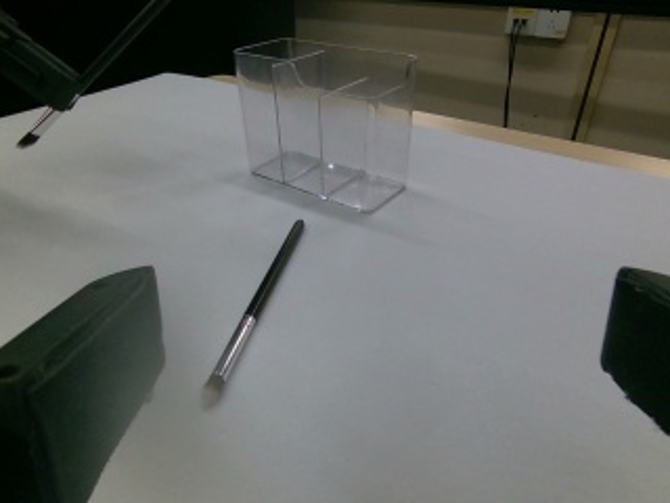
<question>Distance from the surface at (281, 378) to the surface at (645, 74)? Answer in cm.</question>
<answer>143.1</answer>
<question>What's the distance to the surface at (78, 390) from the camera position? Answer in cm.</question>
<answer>6.3</answer>
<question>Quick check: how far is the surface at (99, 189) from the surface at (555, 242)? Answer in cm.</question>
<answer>35.3</answer>
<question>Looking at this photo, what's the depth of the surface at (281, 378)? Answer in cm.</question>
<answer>21.3</answer>
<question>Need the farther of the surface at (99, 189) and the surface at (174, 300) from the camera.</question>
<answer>surface at (99, 189)</answer>
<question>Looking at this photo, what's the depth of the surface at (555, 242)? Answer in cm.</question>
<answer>29.9</answer>
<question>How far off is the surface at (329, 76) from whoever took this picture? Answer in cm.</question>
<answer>35.4</answer>
